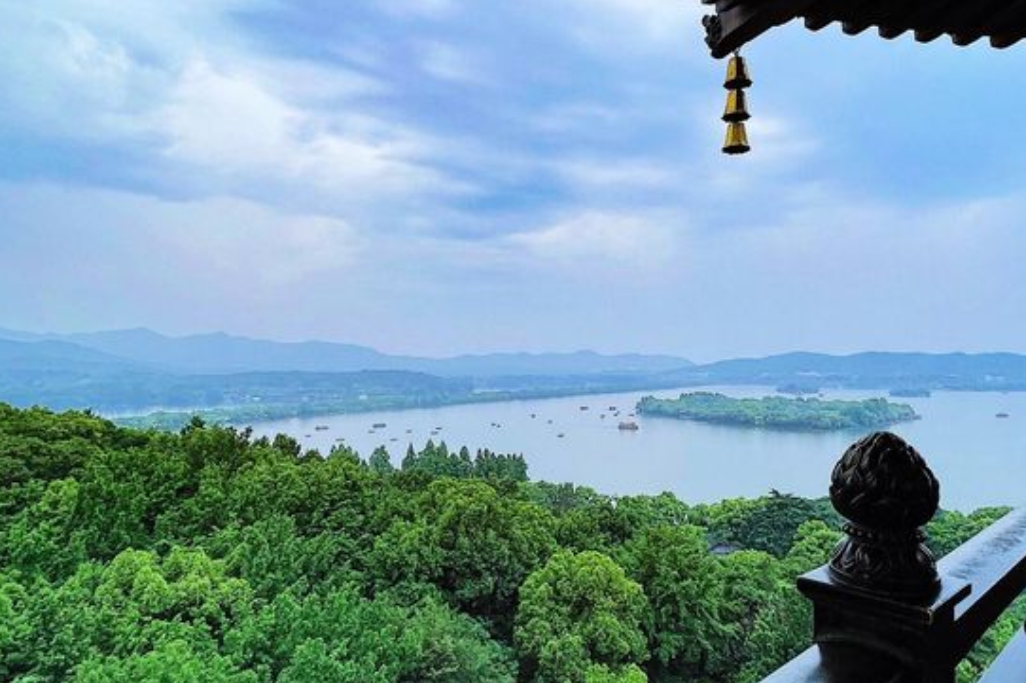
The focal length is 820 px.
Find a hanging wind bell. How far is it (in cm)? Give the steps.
Position in the image: (735, 105)
Endpoints: (735, 152), (737, 53)
Apparent size = sqrt((737 - 735)^2 + (152 - 53)^2) = 99 px
Physical size ≈ 58.0 cm
Depth = focal length * physical size / apparent size = 820 * 58.0 / 99 = 480.4 cm
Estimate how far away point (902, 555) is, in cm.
245.5
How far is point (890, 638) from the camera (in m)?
2.41
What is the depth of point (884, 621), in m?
2.42
